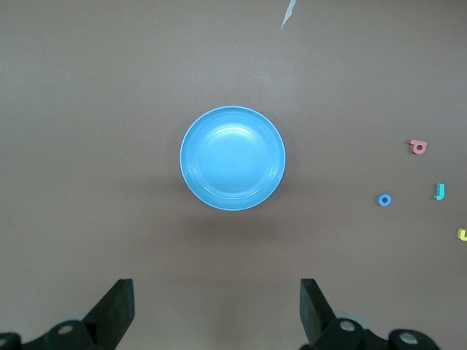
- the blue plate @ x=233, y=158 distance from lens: 54 centimeters.
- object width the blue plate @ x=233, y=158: 20 centimeters.
